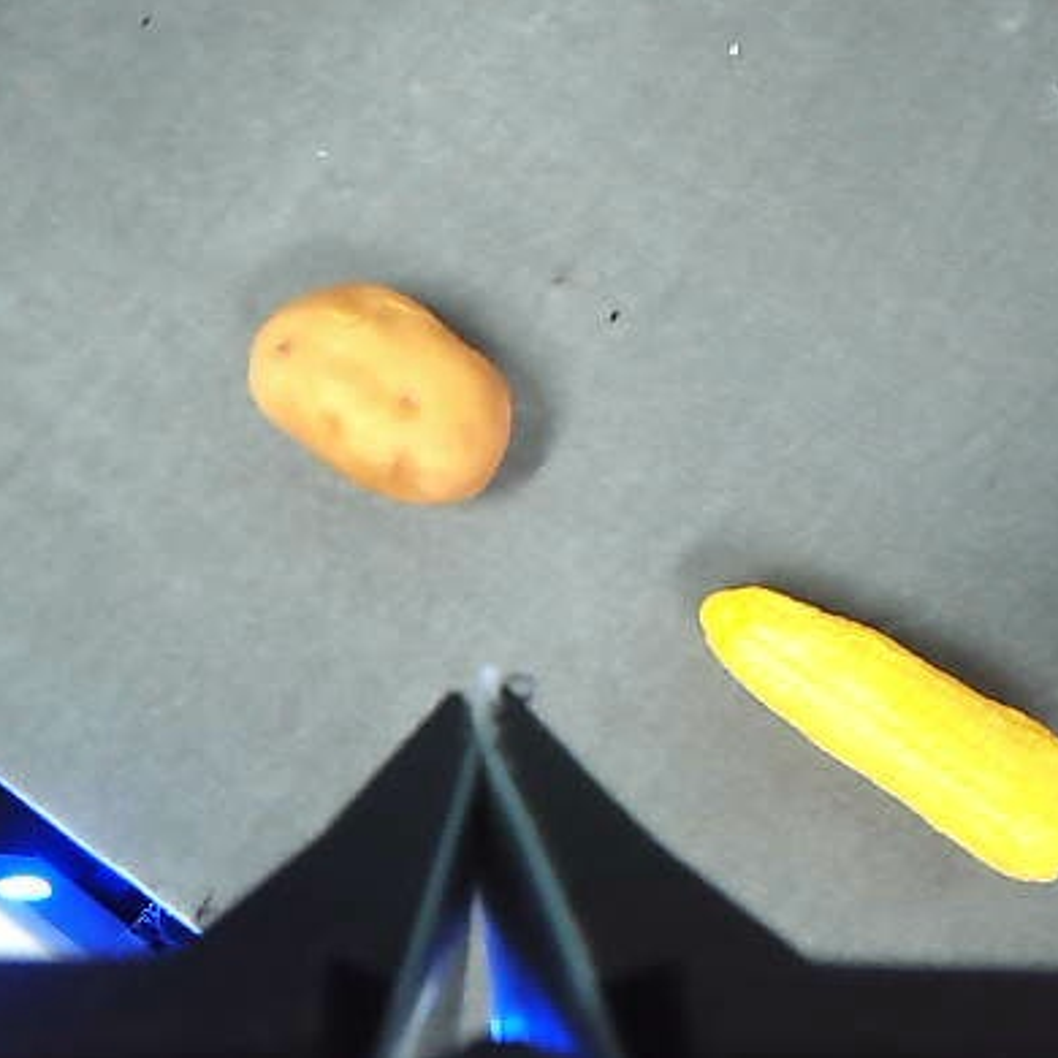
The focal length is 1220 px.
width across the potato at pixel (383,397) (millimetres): 59
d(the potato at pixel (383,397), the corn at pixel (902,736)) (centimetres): 19
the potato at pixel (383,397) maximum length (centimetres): 9
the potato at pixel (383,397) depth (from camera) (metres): 0.38
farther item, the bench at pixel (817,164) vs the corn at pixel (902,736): bench
